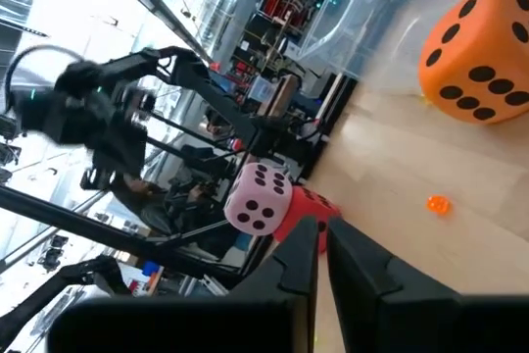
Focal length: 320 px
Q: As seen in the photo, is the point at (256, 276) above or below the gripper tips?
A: The point at (256, 276) appears below the gripper tips in the photo.
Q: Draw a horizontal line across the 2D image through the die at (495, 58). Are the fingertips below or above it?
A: In the 2D image, the fingertips are below the die at (495, 58).
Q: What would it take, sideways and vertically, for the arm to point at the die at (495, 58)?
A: You'd go 0.130 m right and 0.055 m up.
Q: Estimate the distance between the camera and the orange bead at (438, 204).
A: Approximately 0.291 m.
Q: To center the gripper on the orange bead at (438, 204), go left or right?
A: Right, that's it.
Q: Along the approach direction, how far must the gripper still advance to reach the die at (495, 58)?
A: Around 0.140 m forward.
